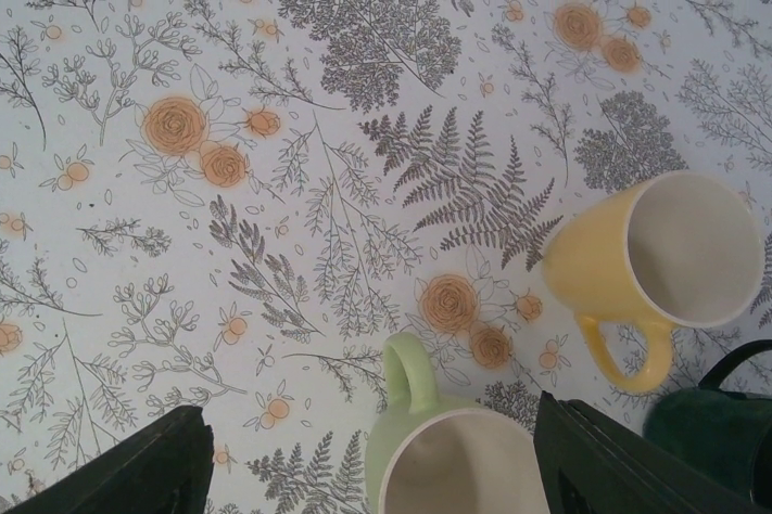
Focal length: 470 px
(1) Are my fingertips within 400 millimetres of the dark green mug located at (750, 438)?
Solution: yes
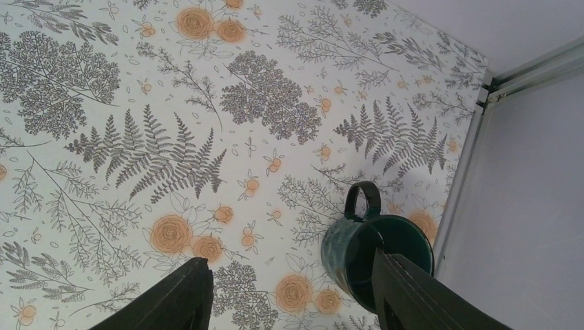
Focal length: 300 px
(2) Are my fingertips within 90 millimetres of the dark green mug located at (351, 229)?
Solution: no
